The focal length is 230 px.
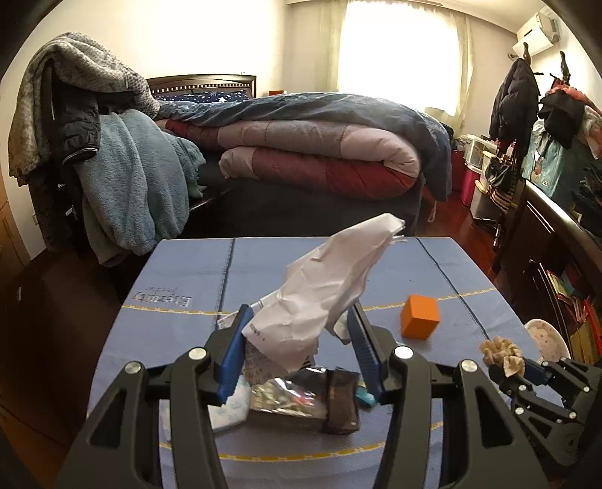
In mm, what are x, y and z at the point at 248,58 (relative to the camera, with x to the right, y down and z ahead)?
(-653, -2368, 2069)

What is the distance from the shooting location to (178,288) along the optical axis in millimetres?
277

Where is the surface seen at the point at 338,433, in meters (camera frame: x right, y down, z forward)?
(0.030, 0.150, 0.143)

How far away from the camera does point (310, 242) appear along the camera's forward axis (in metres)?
0.38

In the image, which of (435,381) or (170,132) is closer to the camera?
(435,381)

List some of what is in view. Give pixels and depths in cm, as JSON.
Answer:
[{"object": "blue table mat", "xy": [181, 271], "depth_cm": 30.3}, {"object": "crumpled white paper", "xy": [324, 290], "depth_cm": 8.9}]

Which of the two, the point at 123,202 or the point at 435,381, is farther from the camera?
the point at 123,202

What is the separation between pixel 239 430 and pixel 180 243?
308 mm

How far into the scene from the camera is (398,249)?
14.69 inches

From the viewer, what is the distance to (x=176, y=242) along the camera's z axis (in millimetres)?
360

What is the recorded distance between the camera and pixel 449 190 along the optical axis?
46.8cm

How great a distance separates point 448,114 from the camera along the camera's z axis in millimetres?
2042

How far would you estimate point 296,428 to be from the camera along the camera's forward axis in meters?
0.15

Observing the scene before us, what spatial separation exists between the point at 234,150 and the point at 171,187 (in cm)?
22.7

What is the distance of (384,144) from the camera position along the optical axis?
0.42 metres

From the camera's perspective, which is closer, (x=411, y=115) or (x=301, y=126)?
(x=411, y=115)

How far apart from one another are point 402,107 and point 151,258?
0.59 metres

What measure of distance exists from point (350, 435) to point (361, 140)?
49.9 cm
